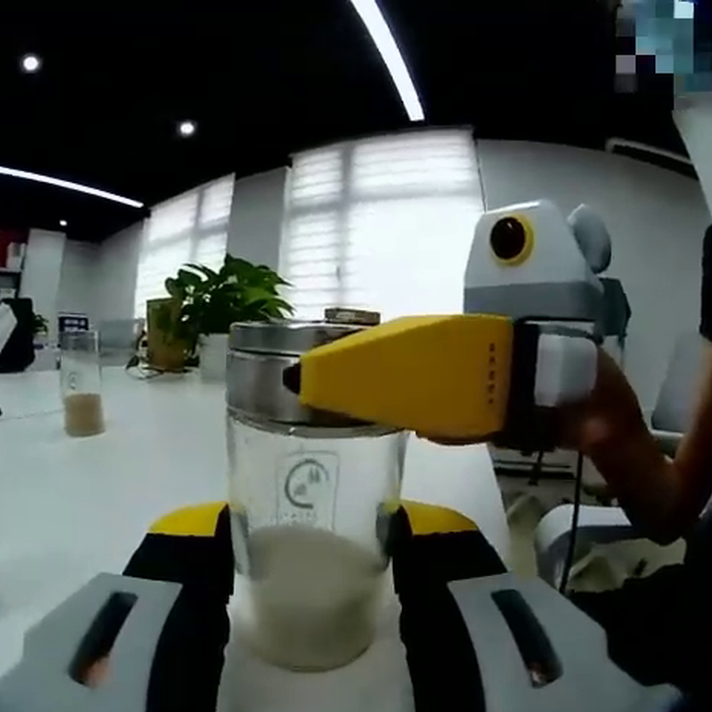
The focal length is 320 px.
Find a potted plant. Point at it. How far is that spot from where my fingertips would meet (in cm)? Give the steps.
Where the fingertips would meet: pixel (309, 488), depth ~ 12.4 cm
Potted plant: pixel (208, 301), depth ~ 86.3 cm
Forward = object depth - fingertip depth = 86.3 - 12.4 = 73.9 cm
Right of the fingertips ~ -30.0 cm
Down from the fingertips ~ -22.8 cm
Total distance = sqrt(forward**2 + right**2 + down**2) = sqrt(73.9**2 + (-30.0)**2 + (-22.8)**2) = 83.0 cm
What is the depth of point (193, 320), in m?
0.866
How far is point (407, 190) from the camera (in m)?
2.222
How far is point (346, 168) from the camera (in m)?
2.439
